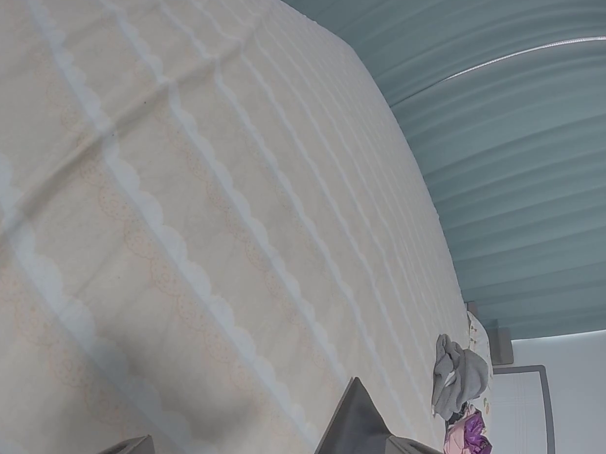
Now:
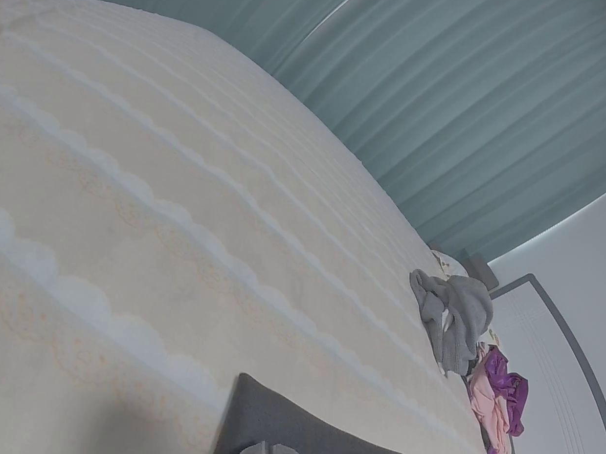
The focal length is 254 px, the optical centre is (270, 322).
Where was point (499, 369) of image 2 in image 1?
[475, 429]
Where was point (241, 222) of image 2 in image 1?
[367, 297]
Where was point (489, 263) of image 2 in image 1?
[512, 341]
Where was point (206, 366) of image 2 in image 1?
[347, 370]
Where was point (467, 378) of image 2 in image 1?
[449, 425]
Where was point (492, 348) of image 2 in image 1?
[477, 412]
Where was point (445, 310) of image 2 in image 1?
[452, 372]
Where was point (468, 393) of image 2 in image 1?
[445, 436]
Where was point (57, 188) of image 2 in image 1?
[312, 269]
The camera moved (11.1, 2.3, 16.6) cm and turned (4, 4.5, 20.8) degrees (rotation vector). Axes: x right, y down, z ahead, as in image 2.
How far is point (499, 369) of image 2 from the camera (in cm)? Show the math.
Match in image 1: (475, 429)
Lens distortion: too large to triangulate
Depth ~ 45.0 cm
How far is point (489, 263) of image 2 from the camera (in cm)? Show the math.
Match in image 1: (512, 341)
Lens distortion: too large to triangulate
Depth ~ 132.6 cm
